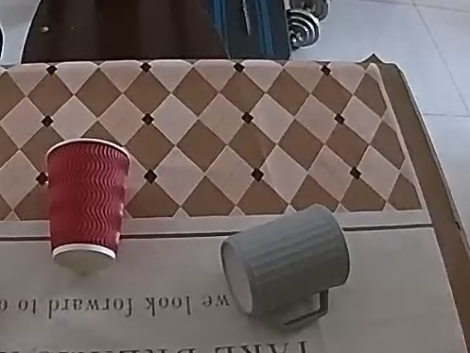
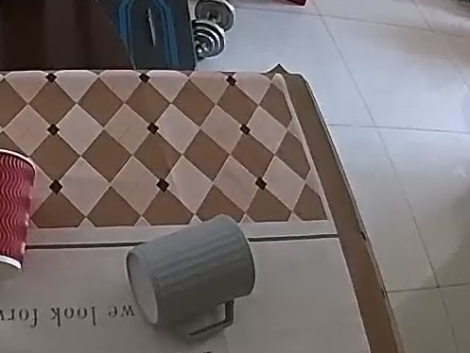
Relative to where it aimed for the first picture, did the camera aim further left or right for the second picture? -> right
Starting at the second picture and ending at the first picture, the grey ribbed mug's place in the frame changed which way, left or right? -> right
